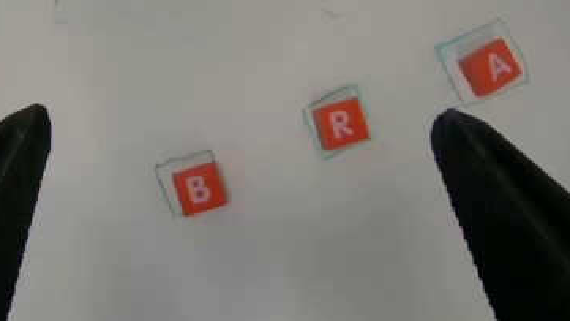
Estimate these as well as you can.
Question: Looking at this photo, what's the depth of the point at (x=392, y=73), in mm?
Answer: Around 375 mm

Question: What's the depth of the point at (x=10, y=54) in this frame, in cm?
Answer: Around 31.1 cm

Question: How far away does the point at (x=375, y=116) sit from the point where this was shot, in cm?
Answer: Around 37.2 cm

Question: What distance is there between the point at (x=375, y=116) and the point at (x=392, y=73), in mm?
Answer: Around 33 mm

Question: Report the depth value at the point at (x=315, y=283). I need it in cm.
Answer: Around 36.4 cm

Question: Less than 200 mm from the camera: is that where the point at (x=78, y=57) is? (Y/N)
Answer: N

